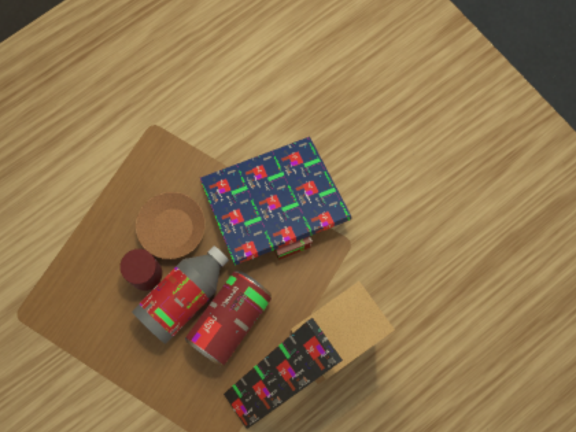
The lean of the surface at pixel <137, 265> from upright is 90 deg.
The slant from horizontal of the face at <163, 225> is 0 deg.
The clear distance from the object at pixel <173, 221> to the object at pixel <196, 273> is 0.8 centimeters.
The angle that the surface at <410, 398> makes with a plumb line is 90 deg.
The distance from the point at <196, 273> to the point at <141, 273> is 7.6 centimeters.
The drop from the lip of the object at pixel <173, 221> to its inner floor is 1.9 centimeters.
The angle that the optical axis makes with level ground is 75 deg.
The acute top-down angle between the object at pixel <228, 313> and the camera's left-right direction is 55 deg.
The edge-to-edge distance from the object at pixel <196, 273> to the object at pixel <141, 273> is 0.9 centimeters.
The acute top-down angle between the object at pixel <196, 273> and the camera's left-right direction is 47 deg.
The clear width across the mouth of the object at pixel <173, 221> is 9.9 centimeters.
